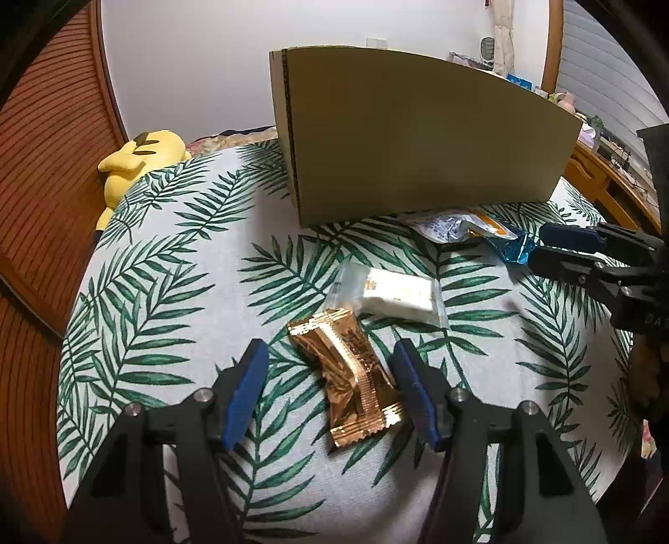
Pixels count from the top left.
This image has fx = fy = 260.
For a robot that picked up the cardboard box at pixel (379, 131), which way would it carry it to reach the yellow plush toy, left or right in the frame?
left
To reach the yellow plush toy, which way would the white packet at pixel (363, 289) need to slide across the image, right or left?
left
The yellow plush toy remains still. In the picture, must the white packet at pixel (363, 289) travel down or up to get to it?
up
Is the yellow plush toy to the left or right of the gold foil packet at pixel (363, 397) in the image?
left
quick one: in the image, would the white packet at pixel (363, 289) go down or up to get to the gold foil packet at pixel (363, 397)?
down
